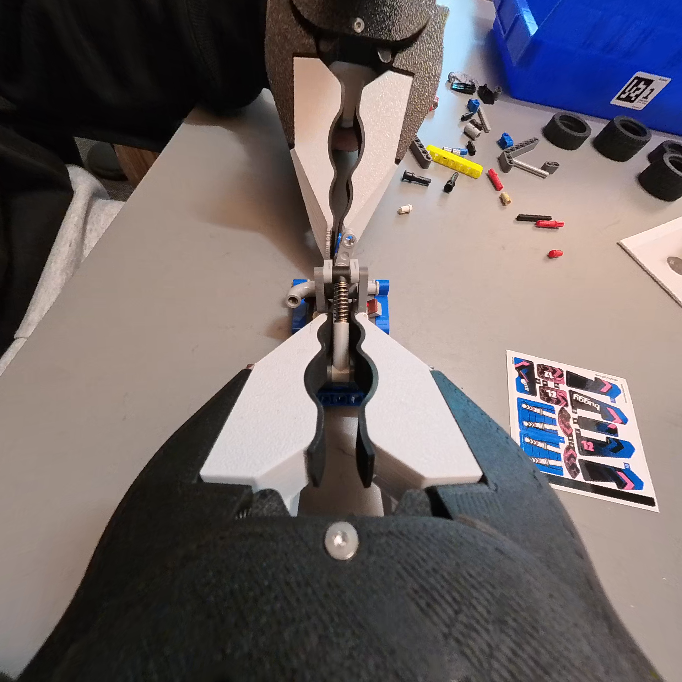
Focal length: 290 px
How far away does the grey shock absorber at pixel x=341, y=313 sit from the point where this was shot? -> 12.7cm
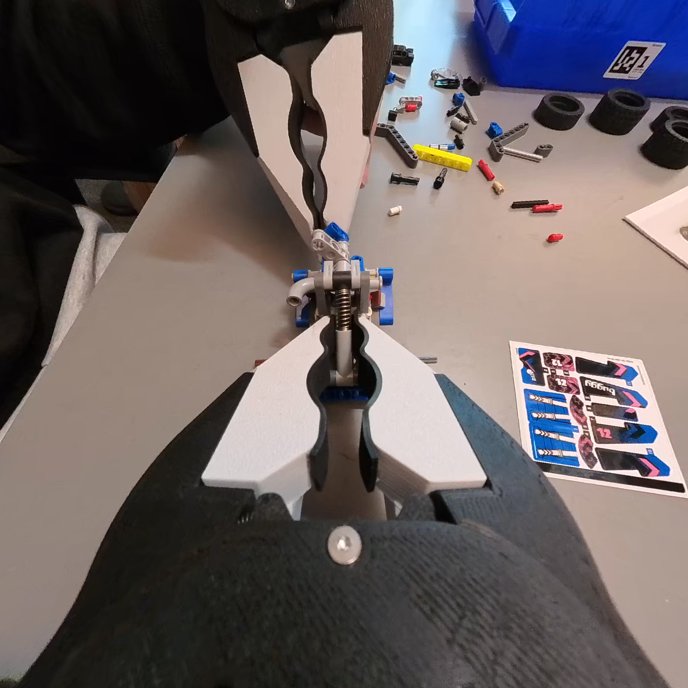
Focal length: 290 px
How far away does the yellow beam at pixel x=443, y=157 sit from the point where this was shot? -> 25.9cm
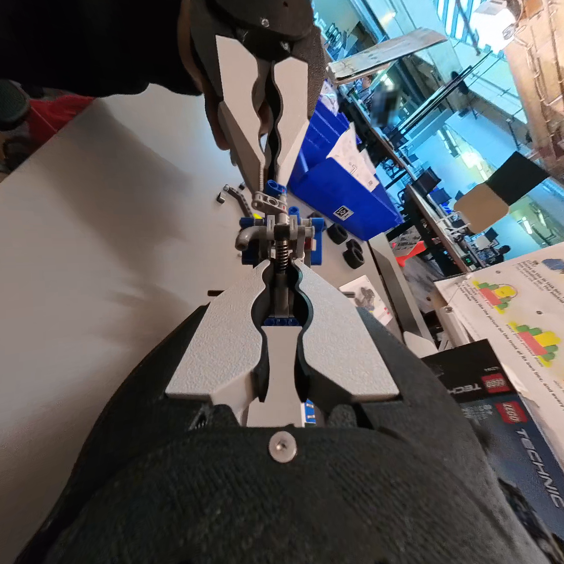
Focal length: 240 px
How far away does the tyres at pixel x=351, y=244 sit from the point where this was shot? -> 52.9cm
